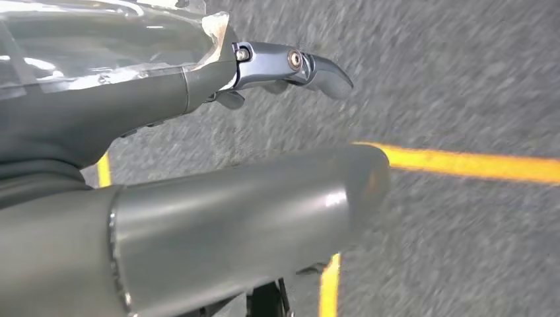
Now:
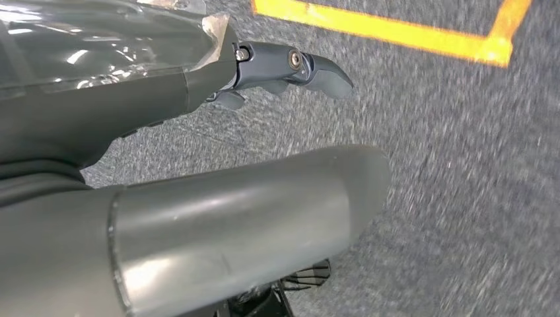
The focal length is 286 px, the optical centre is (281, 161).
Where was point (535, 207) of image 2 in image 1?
[535, 205]
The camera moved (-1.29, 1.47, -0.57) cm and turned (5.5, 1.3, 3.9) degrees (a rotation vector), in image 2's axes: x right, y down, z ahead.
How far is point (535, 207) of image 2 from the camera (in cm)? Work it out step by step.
Match in image 1: (535, 205)
Lens distortion: small
With the camera's turn undone = (535, 205) rotated by (-5.5, -1.3, -3.9) degrees = (531, 215)
Disparity in y = 215 - 207 = 8 px, too small to triangulate
Depth ≈ 56.4 cm
